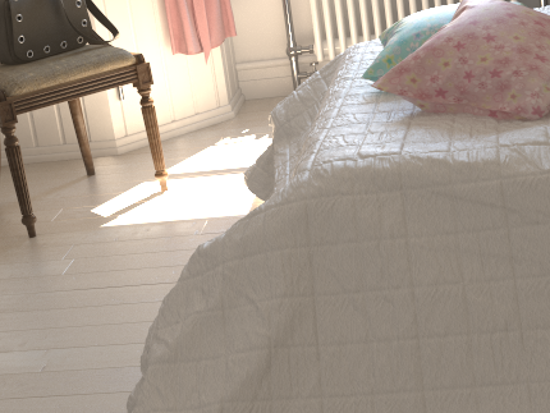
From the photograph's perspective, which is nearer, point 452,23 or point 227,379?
point 227,379

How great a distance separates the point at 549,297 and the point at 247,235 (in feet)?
1.63

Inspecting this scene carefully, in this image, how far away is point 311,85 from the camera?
296 cm

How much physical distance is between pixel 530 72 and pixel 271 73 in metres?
2.63

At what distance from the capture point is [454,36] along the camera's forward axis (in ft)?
7.08

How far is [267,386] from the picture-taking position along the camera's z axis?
1.82m

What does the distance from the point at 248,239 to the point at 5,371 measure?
886 mm

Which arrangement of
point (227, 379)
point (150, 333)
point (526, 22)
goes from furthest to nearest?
point (526, 22) > point (150, 333) > point (227, 379)

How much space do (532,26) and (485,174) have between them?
442 mm

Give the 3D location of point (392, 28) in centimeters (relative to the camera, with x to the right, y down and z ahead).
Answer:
(27, -41, 256)

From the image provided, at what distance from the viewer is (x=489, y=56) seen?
6.85 feet

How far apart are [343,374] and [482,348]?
0.74 ft

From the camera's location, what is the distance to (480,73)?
2.08 meters

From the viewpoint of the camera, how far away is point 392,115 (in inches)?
86.4

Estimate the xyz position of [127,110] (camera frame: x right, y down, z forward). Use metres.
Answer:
(-0.54, -0.35, 4.11)

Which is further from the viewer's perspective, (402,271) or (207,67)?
(207,67)

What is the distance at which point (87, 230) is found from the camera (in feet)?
11.0

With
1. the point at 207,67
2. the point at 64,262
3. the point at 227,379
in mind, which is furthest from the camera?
the point at 207,67

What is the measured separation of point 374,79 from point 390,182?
539 mm

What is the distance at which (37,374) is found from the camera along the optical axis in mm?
2487

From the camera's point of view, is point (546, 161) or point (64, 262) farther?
point (64, 262)

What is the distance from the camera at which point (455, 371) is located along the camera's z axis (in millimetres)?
1812

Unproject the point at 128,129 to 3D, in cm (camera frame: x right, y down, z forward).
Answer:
(-54, -28, 414)
